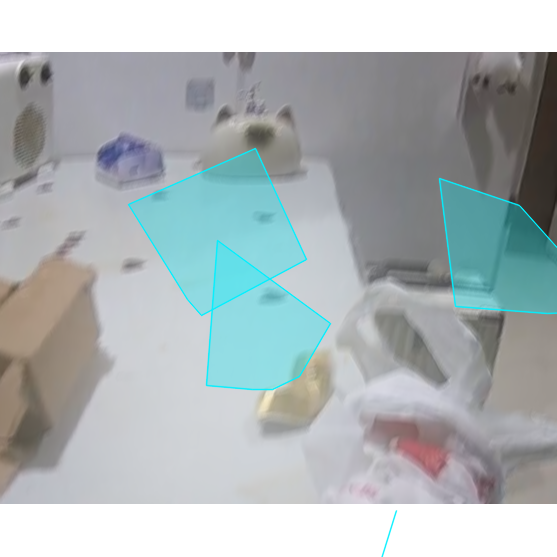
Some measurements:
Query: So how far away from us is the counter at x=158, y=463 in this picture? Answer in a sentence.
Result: Its depth is about 32.9 centimeters.
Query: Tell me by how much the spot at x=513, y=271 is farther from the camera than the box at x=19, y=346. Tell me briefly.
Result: Approximately 249.4 centimeters.
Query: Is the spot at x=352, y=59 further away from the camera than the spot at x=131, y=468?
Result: Yes.
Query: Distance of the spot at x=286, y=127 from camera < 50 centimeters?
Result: No.
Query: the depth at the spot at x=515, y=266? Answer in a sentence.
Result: That's 288.7 centimeters.
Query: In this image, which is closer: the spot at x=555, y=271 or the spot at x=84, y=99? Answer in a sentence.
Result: The spot at x=84, y=99 sits closer.
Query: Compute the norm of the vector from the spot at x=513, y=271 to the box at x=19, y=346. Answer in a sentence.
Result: I get 284.0 centimeters.
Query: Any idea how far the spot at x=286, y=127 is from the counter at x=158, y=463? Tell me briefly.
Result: Looks like 74.9 centimeters.
